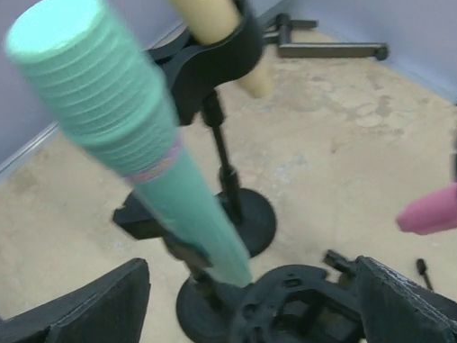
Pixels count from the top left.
### Would the hand remain short of the green microphone at pixel [94, 78] following a 2 centimeters forward move along its axis? Answer yes or no.
yes

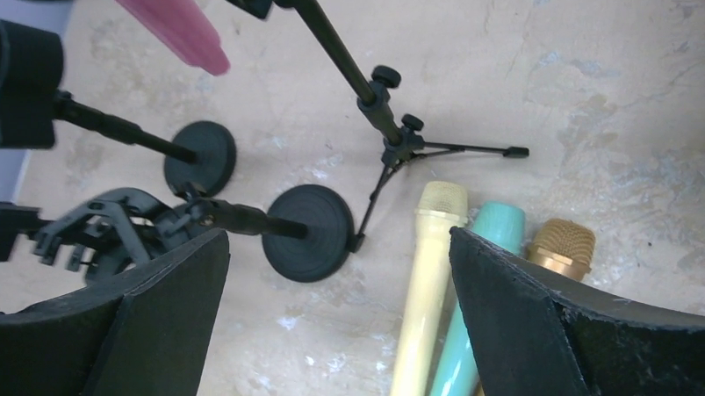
### Would the hand remain short of the cream microphone at pixel [442, 206] following a 6 centimeters forward move along its axis? Answer yes or no.
yes

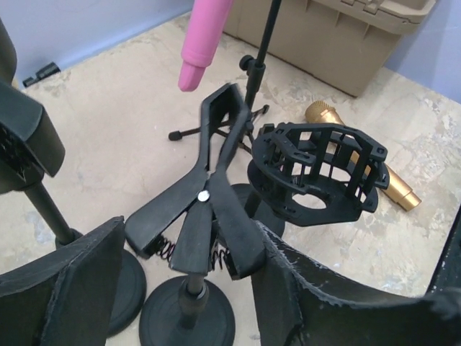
### Would the hand remain short of the pink microphone following a 10 centimeters forward move along its axis? Answer yes or no.
yes

